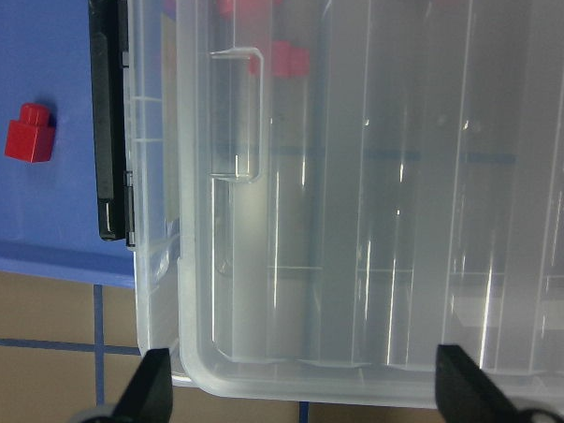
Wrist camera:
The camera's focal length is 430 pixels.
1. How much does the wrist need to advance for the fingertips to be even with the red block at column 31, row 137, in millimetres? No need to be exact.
Roughly 286 millimeters.
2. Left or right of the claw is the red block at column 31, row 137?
It's left for the red block at column 31, row 137.
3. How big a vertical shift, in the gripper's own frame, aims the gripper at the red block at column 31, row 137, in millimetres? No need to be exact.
About 89 millimeters up.
